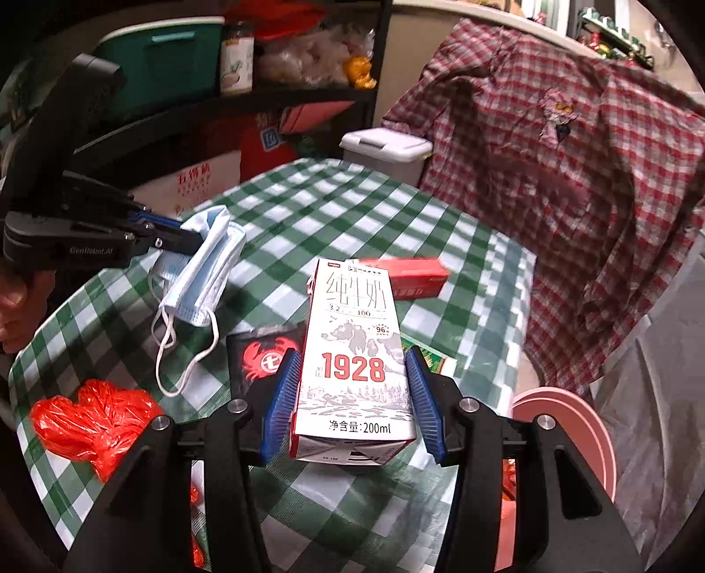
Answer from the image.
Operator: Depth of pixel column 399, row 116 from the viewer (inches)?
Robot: 26.9in.
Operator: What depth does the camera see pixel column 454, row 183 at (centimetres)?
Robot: 72.5cm.
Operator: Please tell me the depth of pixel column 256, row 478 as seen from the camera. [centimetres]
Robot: 13.9cm.
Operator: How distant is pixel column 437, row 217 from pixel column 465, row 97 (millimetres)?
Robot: 447mm.
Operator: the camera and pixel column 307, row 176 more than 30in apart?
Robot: No.
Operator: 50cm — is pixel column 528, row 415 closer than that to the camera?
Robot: Yes.
